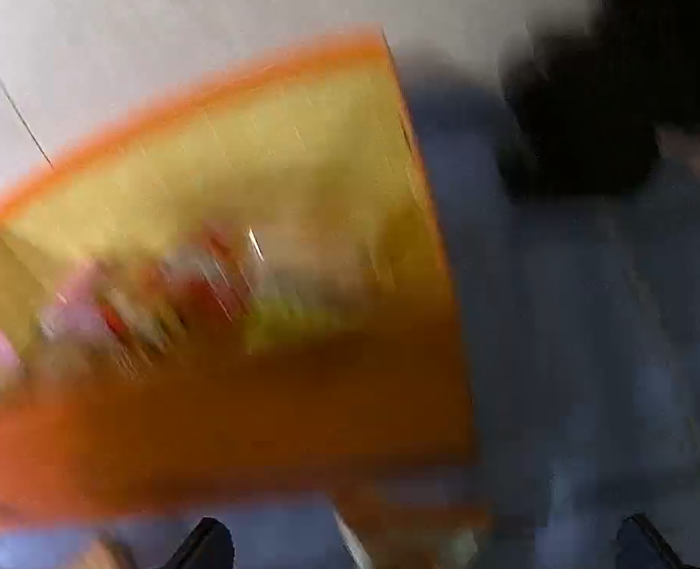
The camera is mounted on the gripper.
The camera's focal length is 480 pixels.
Q: Is the surface at (x=86, y=326) less than 37 centimeters out from the lens?
A: Yes
Q: Does the surface at (x=140, y=318) fall at a range of less than 10 centimeters from the camera?
A: No
Q: How far does the surface at (x=306, y=134) lie from the point of view of this shot (centimeters)? Just the number.
A: 29.5
Q: How far from the camera would you say the surface at (x=499, y=446) is (centimeters)? Just the number.
A: 18.3
Q: I'd like the distance from the camera to the surface at (x=489, y=212). (Unit: centimeters) Just the number.
A: 28.6
